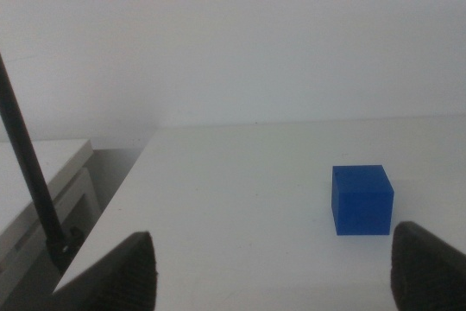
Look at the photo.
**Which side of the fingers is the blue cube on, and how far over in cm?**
It's 8.8 cm to the right.

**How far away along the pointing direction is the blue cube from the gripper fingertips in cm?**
About 22.6 cm along the axis.

